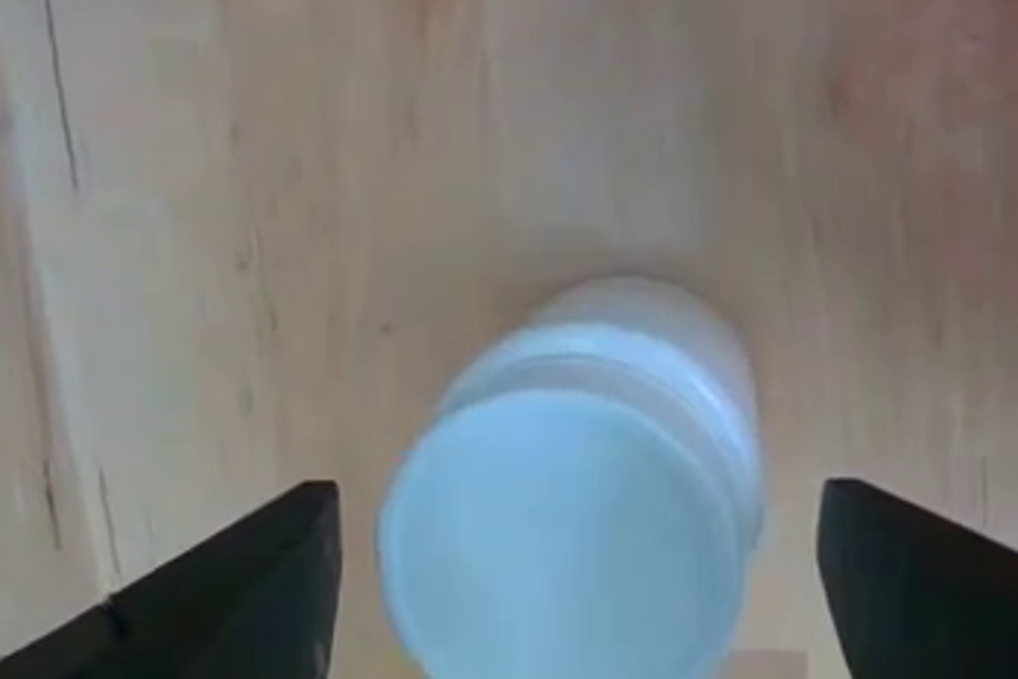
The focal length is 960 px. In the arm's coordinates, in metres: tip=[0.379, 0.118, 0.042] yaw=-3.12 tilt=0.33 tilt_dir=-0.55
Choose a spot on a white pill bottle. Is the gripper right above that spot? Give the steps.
White pill bottle: pixel (571, 545)
Where the gripper would land: (606, 531)
Gap right in the image ≈ 0.001 m
Gap up in the image ≈ 0.007 m
Image right, in the arm's axes = (cos(yaw), sin(yaw)) = (cos(-3.12), sin(-3.12)) = (-1.000, -0.022)
Image up, in the arm's axes = (-sin(yaw), cos(yaw)) = (0.022, -1.000)
Move = gap right · image right + gap up · image up = 0.001 · (-1.000, -0.022) + 0.007 · (0.022, -1.000) = (-0.001, -0.007) m
New position = tip + move = (0.379, 0.118) + (-0.001, -0.007) = (0.378, 0.111) m
Distance to move = √((-0.001)² + (-0.007)²) = 0.007 m
Lined up (within 0.02 m)? 0.007 < 0.02, so yes
